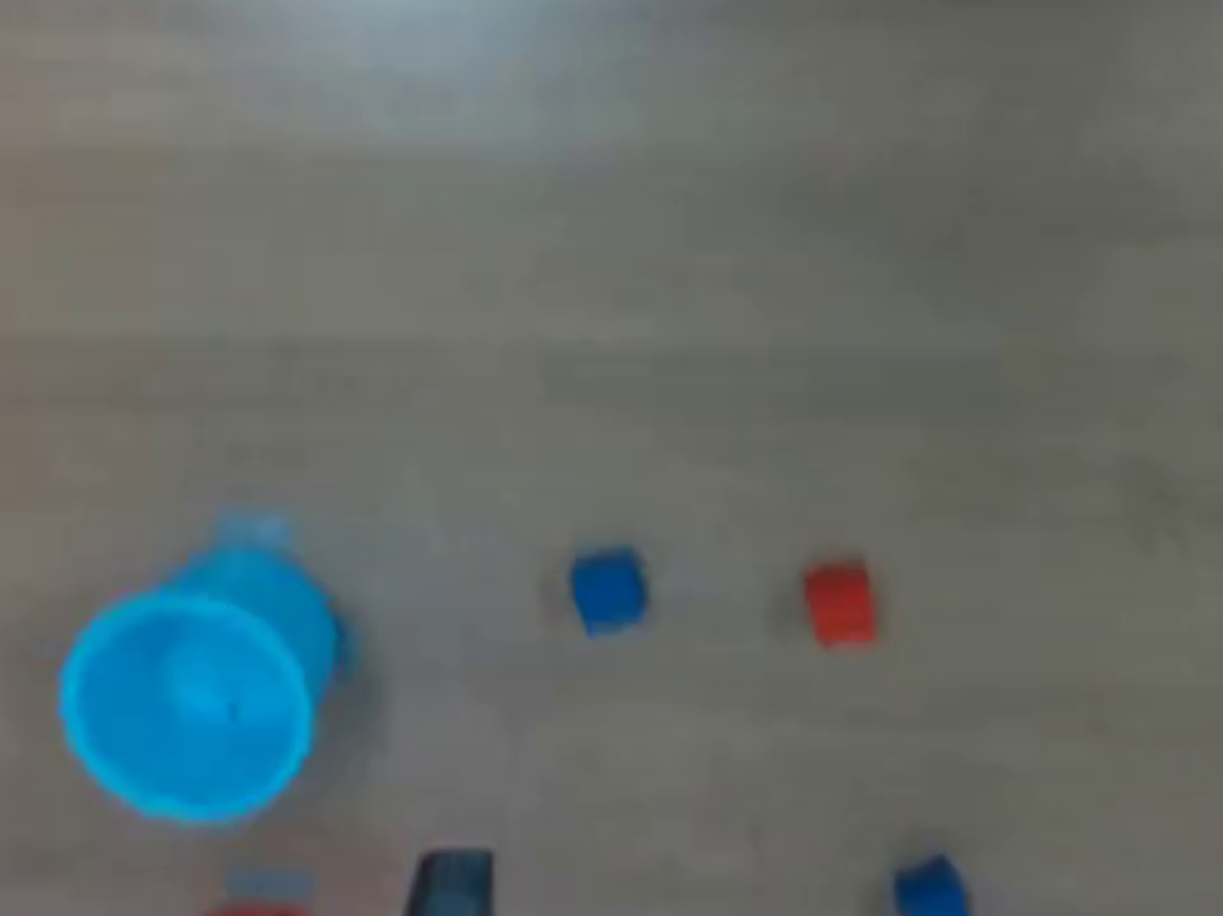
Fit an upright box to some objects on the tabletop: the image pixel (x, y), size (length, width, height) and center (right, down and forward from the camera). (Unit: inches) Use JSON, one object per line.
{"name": "red cube", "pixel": [839, 595], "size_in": [1.1, 1.0, 1.1], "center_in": [3.7, 2.4, 24.4]}
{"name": "blue cube", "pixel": [610, 593], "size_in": [1.1, 1.1, 1.1], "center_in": [0.0, 2.1, 24.6]}
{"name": "blue cup", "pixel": [189, 699], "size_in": [3.8, 3.8, 2.9], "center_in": [-6.5, 3.5, 24.6]}

